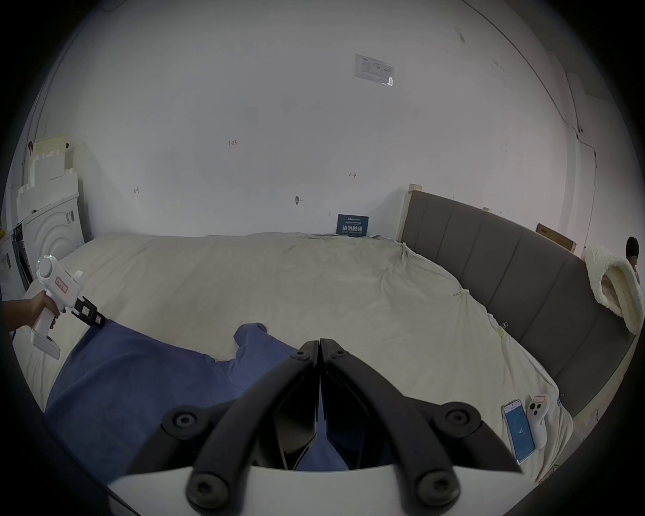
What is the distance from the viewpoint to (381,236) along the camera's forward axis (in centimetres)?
103.7

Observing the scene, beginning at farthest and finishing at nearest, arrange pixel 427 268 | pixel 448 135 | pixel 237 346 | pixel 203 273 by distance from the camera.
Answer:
pixel 448 135 > pixel 427 268 > pixel 203 273 > pixel 237 346

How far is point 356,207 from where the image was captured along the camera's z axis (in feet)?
3.286

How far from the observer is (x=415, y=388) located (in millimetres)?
269

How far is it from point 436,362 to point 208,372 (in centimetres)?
43.7

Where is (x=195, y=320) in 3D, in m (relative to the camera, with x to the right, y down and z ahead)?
(-0.294, 0.143, 0.362)

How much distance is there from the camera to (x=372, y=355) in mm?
341

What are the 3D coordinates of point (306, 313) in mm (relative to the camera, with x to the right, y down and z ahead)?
(-38, 131, 440)

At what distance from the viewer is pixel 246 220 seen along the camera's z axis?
3.049 feet

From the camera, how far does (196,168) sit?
75.9cm

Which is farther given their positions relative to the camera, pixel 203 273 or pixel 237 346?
pixel 203 273

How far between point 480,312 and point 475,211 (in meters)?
0.348

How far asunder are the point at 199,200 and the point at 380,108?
106.6 cm

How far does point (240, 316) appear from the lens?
0.402 m

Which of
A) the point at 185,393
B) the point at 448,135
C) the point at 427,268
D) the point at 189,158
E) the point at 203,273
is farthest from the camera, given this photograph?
the point at 448,135

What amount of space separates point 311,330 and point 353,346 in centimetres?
9.5

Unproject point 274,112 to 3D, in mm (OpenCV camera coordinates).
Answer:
(-231, -699, 719)

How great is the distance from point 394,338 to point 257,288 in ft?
1.228

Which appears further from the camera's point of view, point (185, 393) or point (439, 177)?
point (439, 177)

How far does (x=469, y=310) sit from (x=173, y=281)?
898 millimetres

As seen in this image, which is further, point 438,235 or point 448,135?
point 448,135

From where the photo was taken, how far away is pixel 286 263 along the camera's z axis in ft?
2.146

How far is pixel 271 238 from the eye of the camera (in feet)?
2.855
